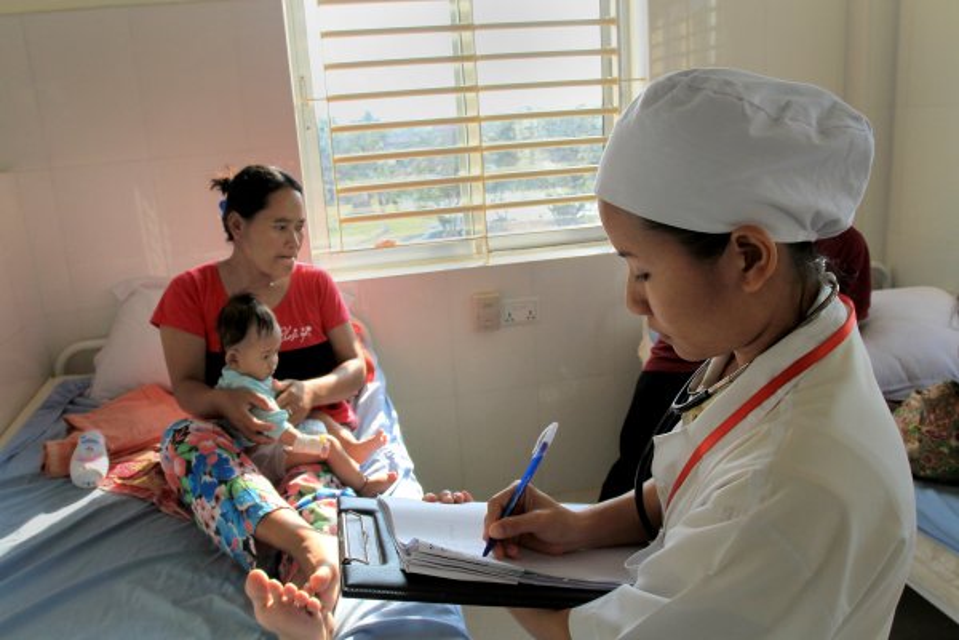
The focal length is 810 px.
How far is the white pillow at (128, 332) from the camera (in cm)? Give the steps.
Edge pixels: (128, 282), (128, 390)
Actual size ~ 32.8 cm
Size in pixels = 390 - 282 = 108 px
Depth = focal length * actual size / size in pixels = 810 * 32.8 / 108 = 246.0 cm
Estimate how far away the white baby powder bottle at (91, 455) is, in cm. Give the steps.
Edge pixels: (89, 429), (89, 488)
Actual size ~ 14.1 cm
Size in pixels = 488 - 429 = 59 px
Depth = focal length * actual size / size in pixels = 810 * 14.1 / 59 = 193.6 cm
